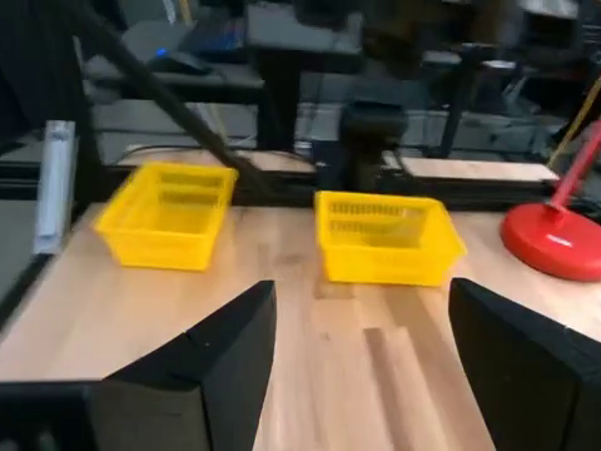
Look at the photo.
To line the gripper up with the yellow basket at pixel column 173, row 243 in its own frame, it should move 0.17 m left and 0.11 m down.
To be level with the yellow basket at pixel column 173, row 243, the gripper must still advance 0.28 m.
